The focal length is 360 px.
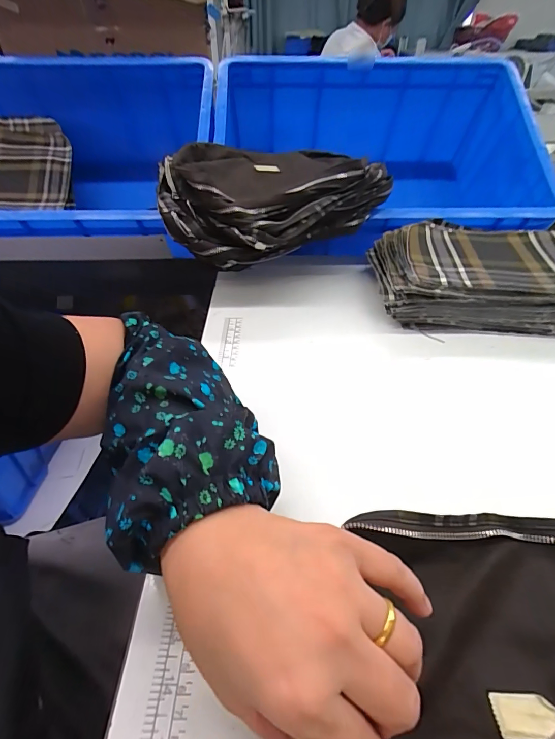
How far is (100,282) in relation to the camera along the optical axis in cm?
60.2

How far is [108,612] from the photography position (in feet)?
1.217

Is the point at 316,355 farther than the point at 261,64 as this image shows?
No

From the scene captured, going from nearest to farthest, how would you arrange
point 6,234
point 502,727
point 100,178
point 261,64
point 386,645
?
1. point 386,645
2. point 502,727
3. point 6,234
4. point 261,64
5. point 100,178

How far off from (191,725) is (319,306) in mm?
411

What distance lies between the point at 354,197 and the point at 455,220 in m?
0.170

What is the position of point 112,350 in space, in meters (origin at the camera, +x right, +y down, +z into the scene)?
(-0.135, -0.016, 0.298)

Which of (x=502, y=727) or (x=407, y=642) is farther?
(x=502, y=727)

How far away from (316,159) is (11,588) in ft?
2.007

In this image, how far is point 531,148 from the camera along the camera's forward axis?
0.593m

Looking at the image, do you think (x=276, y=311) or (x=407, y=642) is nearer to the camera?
(x=407, y=642)

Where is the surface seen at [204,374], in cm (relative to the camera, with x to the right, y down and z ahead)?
(-6.0, 0.4, 29.8)

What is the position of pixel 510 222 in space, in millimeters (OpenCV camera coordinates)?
(342, -217, 535)

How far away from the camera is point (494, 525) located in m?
0.255

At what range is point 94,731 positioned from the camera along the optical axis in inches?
12.76

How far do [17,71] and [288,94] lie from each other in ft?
1.599

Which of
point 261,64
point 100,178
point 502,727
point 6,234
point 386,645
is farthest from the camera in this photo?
point 100,178

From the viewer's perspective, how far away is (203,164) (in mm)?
476

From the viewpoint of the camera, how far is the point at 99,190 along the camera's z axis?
782 millimetres

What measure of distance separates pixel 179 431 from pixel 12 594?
0.196m

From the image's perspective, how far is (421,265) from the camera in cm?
45.3

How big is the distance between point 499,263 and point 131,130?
2.375ft

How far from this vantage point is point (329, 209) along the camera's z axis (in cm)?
47.2
